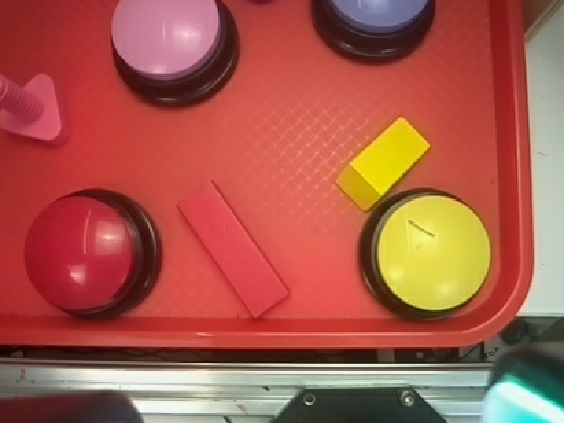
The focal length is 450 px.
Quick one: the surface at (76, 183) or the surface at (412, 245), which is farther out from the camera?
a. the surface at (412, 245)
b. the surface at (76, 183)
b.
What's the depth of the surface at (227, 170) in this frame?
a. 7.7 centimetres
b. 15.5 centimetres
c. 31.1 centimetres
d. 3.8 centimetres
c.
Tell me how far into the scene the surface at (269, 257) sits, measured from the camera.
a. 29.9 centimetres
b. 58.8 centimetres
a.
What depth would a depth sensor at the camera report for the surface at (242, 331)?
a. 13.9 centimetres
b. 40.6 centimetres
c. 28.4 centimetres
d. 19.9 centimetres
c.
